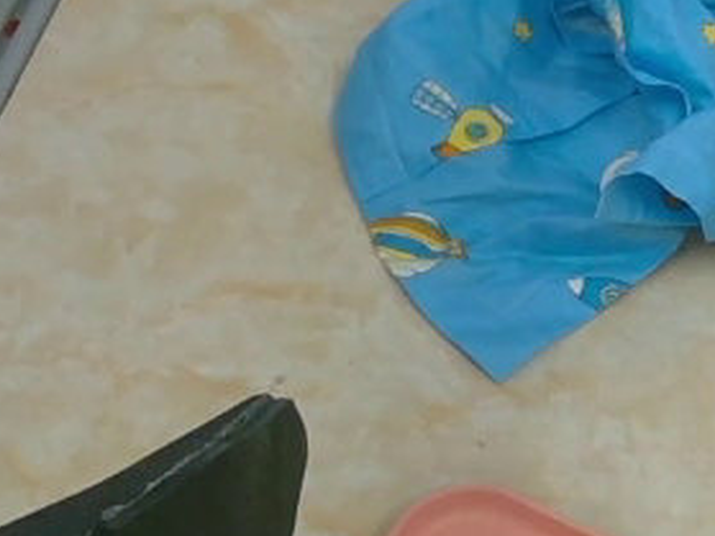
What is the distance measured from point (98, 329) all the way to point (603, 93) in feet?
0.86

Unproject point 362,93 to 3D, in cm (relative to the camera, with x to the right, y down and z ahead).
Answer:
(0.5, -8.5, 55.5)

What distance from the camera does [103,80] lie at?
0.60m

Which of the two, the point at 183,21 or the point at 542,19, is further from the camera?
the point at 183,21

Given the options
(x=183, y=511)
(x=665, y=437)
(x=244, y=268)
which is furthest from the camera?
(x=244, y=268)

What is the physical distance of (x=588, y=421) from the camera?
1.510 ft

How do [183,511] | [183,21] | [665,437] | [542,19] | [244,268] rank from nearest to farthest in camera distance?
1. [183,511]
2. [665,437]
3. [244,268]
4. [542,19]
5. [183,21]

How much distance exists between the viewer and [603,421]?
460mm

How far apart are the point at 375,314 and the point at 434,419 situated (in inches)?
2.35

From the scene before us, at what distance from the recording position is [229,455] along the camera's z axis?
0.13 metres

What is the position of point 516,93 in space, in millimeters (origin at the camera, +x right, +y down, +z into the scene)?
(80, -88, 556)

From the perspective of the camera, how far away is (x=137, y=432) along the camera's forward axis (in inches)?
18.56

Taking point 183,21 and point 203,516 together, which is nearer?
point 203,516

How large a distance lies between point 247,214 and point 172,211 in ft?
0.11

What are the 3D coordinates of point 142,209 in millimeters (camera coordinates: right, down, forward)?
(-95, -27, 545)

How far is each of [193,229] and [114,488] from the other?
1.392 ft

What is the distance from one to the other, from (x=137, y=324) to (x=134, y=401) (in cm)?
3.8

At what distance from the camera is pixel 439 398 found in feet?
1.55

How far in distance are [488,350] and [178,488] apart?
373mm

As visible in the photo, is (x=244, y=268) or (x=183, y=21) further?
(x=183, y=21)

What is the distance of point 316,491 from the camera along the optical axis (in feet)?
1.47

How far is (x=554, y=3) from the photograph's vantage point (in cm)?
57.9

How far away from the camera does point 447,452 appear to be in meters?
0.46
